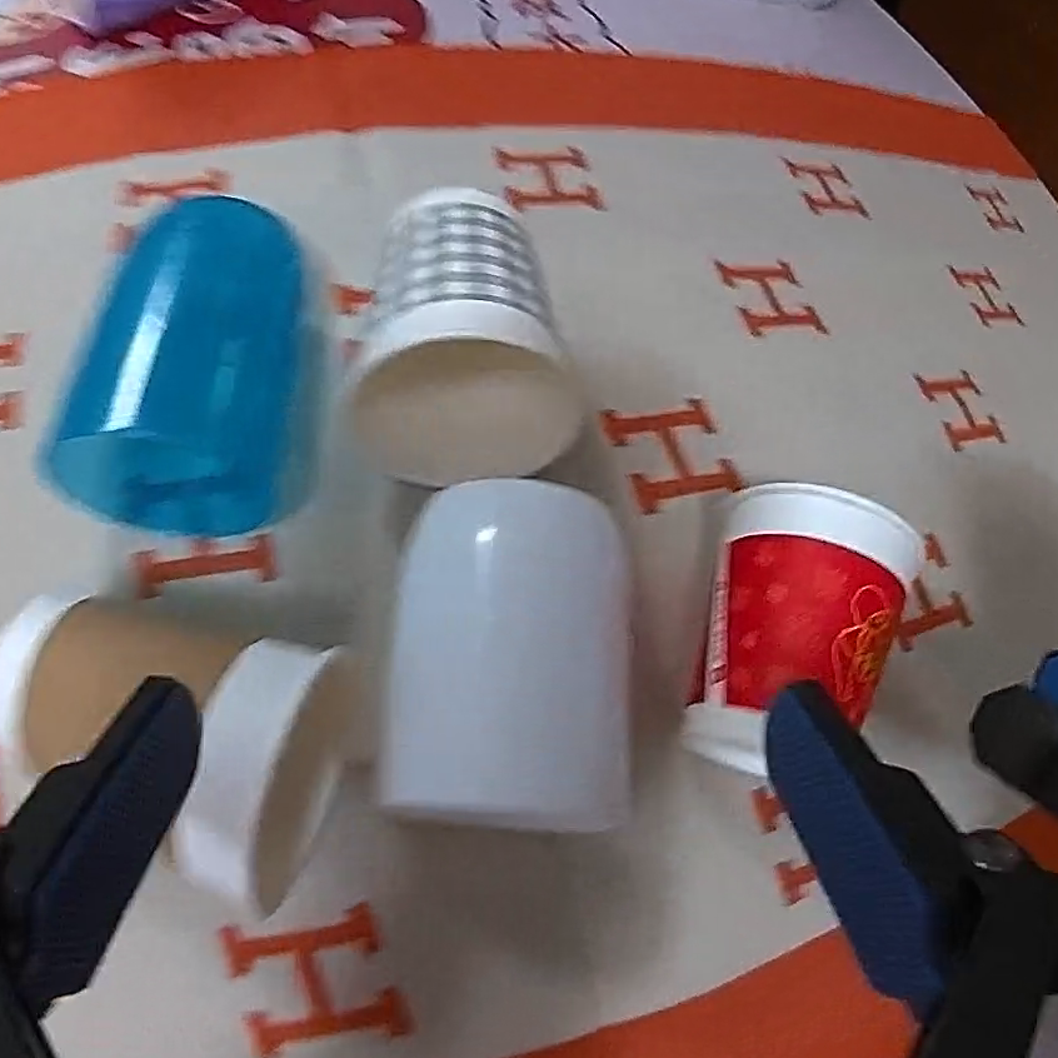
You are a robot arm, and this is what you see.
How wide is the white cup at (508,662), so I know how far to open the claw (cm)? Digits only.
6.1
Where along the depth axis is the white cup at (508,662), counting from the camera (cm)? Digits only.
18.0
